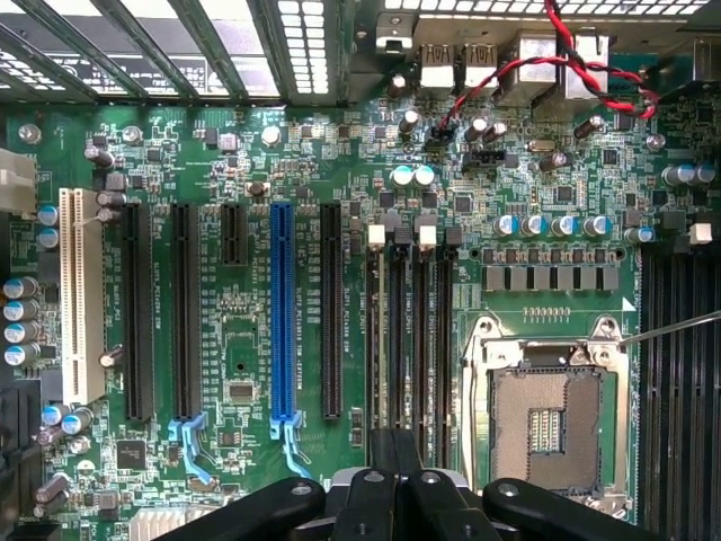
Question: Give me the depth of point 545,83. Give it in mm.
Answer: 170

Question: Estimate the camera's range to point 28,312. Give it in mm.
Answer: 183

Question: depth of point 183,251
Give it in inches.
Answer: 7.4

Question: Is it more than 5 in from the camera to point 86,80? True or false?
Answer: True.

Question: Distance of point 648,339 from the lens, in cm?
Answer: 20.1

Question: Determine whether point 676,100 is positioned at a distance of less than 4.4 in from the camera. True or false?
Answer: False.

